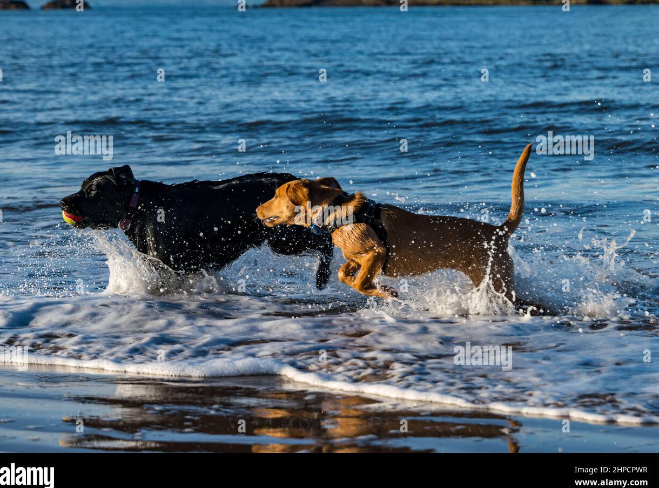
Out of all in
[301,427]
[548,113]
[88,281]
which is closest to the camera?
[301,427]

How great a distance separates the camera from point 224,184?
23.1ft

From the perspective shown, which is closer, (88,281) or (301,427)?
(301,427)

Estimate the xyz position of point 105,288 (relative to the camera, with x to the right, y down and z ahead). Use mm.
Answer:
(-2012, 400, 7589)

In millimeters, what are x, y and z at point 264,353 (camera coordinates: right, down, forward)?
(-437, 744, 5738)

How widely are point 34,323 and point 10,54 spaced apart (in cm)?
3447

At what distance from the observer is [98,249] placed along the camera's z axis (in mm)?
7790

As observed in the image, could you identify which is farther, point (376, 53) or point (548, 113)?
point (376, 53)

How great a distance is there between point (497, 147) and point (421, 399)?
376 inches

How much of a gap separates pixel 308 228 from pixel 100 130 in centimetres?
1133

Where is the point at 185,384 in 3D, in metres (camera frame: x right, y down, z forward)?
(-0.88, 0.86, 5.20)

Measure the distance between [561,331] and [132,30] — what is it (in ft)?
196

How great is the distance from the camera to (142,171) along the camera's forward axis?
12.8 metres

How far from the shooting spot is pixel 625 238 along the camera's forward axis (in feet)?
28.5

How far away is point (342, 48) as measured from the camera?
36132 millimetres

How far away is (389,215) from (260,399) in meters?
2.10

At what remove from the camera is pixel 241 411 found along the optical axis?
4.68m

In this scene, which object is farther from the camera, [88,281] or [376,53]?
[376,53]

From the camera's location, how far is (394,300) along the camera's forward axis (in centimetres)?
671

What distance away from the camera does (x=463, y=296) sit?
21.7ft

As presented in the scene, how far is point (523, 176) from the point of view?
5.92m

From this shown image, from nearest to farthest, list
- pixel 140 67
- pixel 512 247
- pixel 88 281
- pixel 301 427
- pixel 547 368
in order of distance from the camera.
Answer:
1. pixel 301 427
2. pixel 547 368
3. pixel 512 247
4. pixel 88 281
5. pixel 140 67
